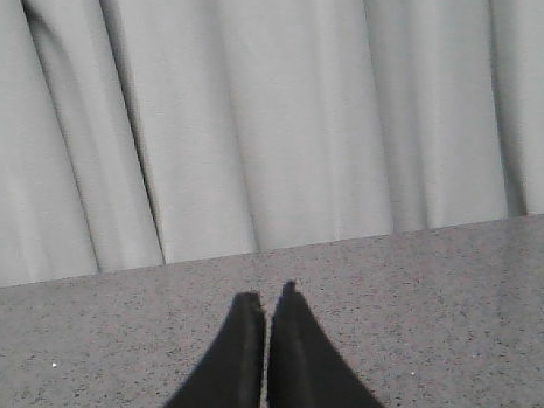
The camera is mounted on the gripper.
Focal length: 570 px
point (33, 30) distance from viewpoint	23 inches
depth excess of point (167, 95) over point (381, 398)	8 inches
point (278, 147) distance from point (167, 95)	5 inches
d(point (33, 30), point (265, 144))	11 inches
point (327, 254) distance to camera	24 inches
